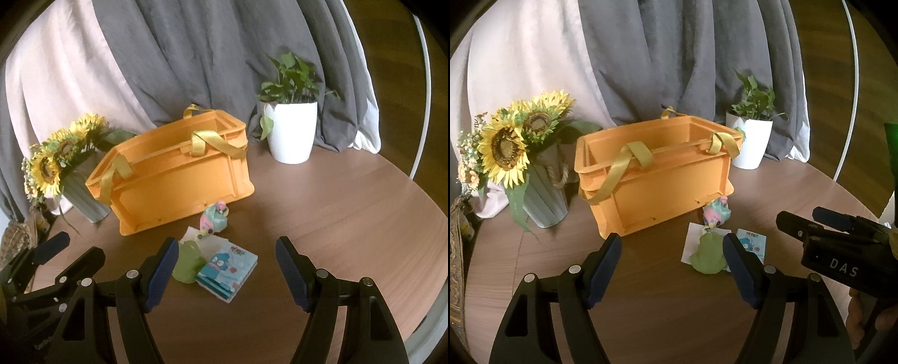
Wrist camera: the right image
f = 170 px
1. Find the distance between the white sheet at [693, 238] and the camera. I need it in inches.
Around 10.9 inches.
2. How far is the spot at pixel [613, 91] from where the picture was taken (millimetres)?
401 millimetres, roughly.
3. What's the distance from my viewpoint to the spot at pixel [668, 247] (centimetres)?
Somewhere near 26.8 centimetres.
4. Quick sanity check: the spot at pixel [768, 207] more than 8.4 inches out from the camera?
Yes
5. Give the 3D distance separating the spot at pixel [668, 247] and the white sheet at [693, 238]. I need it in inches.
Close to 1.7 inches.
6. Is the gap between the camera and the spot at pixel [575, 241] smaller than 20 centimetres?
No
